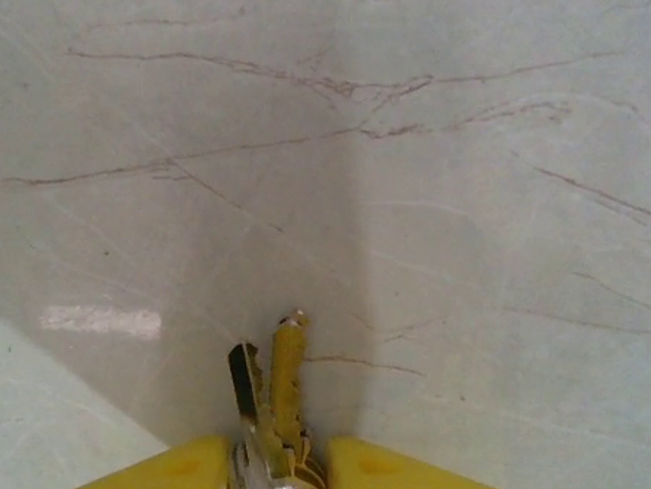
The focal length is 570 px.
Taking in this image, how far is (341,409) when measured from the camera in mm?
91

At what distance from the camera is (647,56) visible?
2.98 inches

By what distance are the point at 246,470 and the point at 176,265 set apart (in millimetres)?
33

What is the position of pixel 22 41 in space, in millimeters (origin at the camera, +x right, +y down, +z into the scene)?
(-43, -29, 77)

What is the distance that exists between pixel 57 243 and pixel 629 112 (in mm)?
82

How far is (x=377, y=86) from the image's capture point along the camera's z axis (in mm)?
77

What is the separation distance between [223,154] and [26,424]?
5.9cm

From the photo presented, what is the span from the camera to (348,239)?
0.08 meters

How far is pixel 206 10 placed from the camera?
75 millimetres

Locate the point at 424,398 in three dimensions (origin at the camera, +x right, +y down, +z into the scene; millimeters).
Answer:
(15, 24, 90)

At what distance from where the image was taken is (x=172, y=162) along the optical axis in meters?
0.08

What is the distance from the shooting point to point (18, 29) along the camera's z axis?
7.6 centimetres

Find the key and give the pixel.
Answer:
[280, 460]

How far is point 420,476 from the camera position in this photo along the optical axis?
0.248 feet
